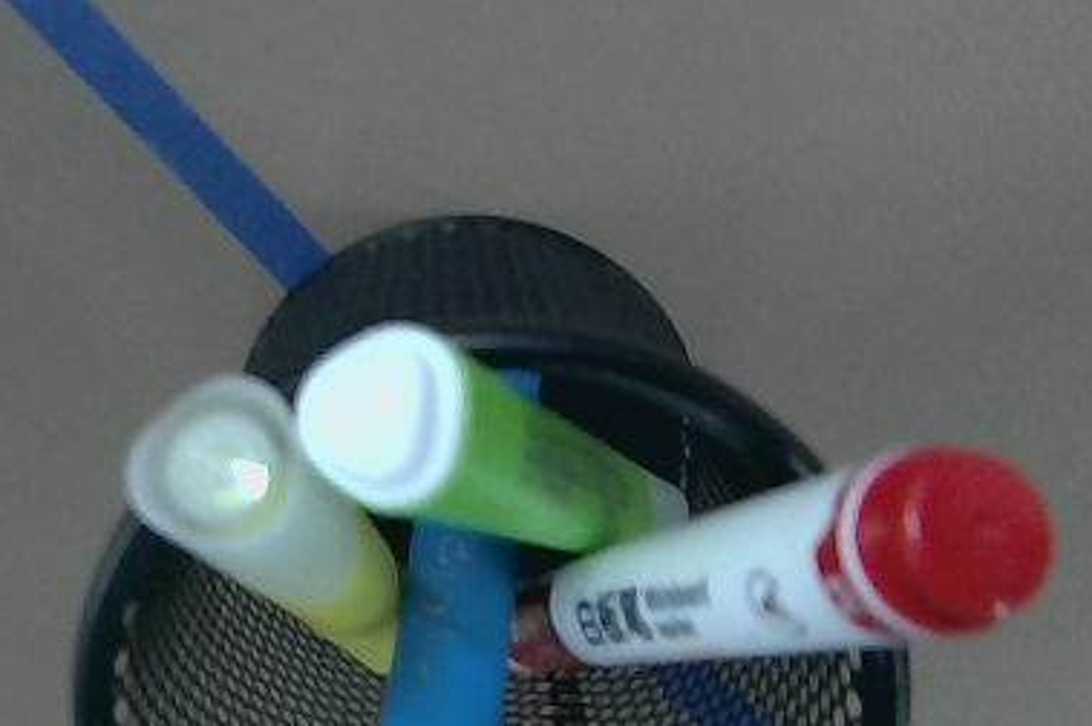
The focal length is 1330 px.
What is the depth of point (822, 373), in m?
0.226
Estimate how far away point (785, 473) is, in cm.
14.1
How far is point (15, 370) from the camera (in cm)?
23.2
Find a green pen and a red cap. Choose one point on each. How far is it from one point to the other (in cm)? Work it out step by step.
Green pen: pixel (416, 427), depth ≈ 11.0 cm
Red cap: pixel (952, 534), depth ≈ 9.7 cm
Difference in the image plane ≈ 4.0 cm
Depth difference = 11.0 − 9.7 = 1.3 cm
Straight-line distance = √(difference in the image plane² + depth difference²) = √(4.0² + 1.3²) = 4.2 cm
